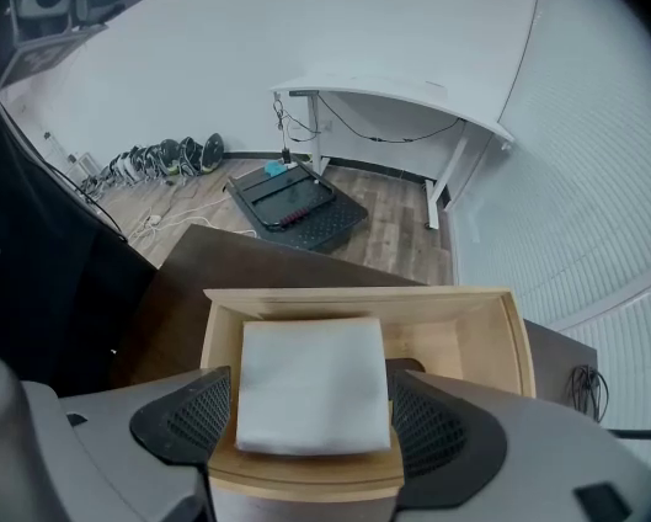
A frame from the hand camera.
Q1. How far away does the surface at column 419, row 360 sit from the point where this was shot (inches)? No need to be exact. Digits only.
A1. 6

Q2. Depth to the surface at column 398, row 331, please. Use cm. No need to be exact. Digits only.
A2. 17

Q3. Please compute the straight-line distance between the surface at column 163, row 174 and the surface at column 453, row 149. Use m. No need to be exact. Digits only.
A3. 2.92

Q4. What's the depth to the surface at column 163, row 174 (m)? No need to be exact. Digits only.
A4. 1.68

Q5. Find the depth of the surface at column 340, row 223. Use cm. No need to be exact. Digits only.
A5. 103

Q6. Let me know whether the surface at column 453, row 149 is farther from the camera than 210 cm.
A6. nope

